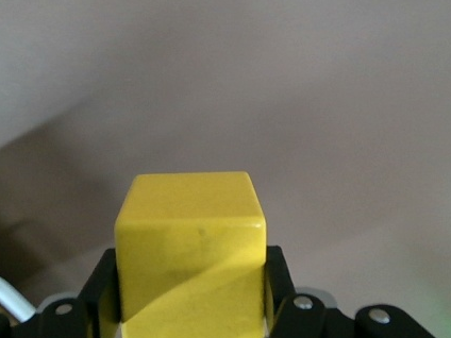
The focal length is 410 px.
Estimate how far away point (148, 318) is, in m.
0.138
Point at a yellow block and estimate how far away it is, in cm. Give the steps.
Pixel: (190, 229)
Edges: (117, 263), (264, 258)
Size in pixels = sqrt((264 - 117)^2 + (263 - 258)^2) = 147 px
Actual size: about 4.9 cm
Distance = focal length * actual size / size in pixels = 410 * 4.9 / 147 = 13.7 cm
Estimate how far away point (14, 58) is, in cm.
43.1
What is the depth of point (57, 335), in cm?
10.2
